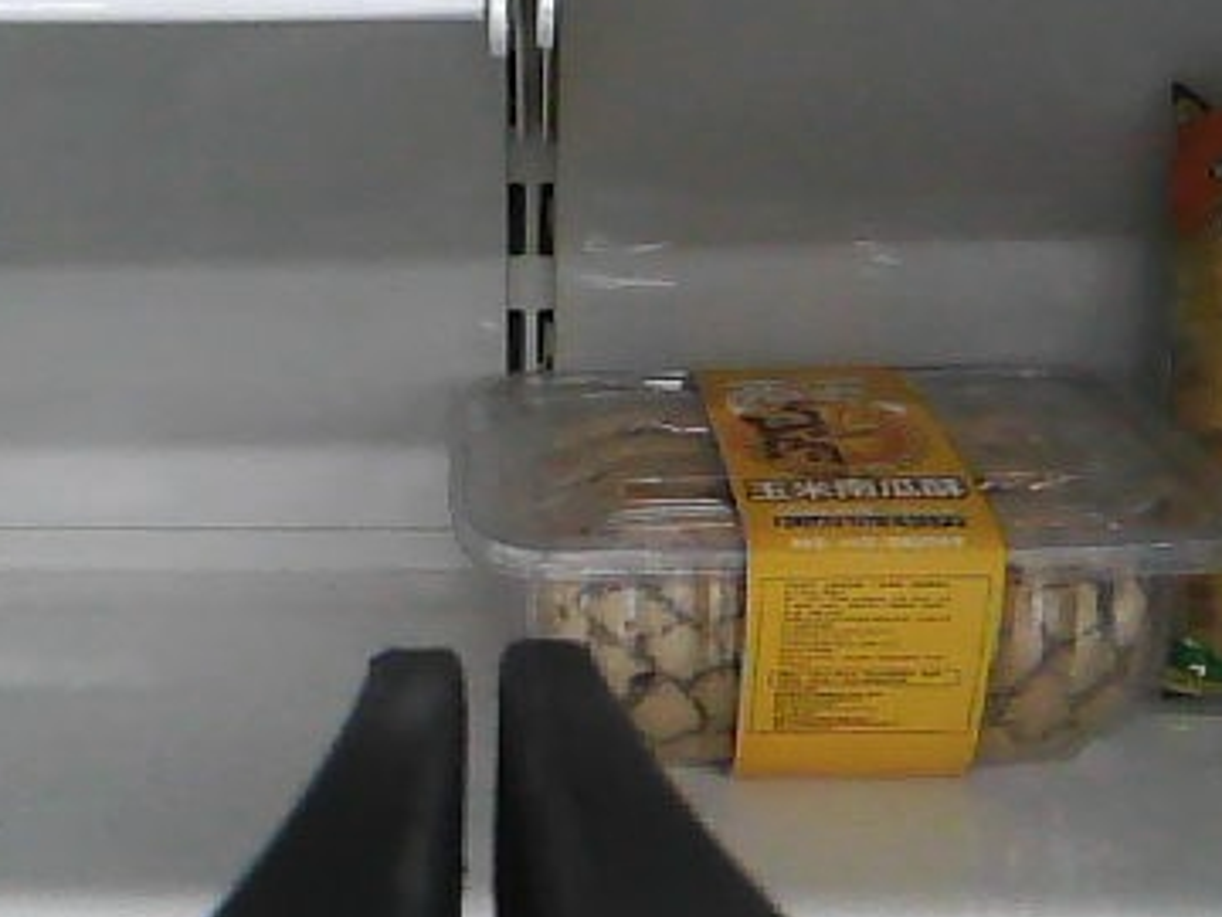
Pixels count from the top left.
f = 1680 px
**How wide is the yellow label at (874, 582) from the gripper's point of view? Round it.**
Around 7 centimeters

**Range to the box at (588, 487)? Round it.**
Around 52 centimeters

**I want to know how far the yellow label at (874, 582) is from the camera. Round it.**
Around 47 centimeters

